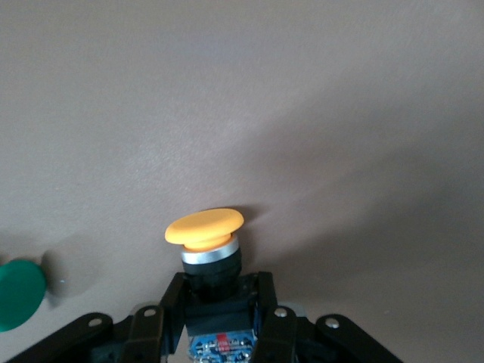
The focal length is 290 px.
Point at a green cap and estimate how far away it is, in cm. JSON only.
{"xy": [14, 293], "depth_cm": 14.9}
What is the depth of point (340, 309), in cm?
15.6
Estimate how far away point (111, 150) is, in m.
0.164
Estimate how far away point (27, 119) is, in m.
0.169
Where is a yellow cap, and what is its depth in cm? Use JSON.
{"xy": [205, 225], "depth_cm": 14.1}
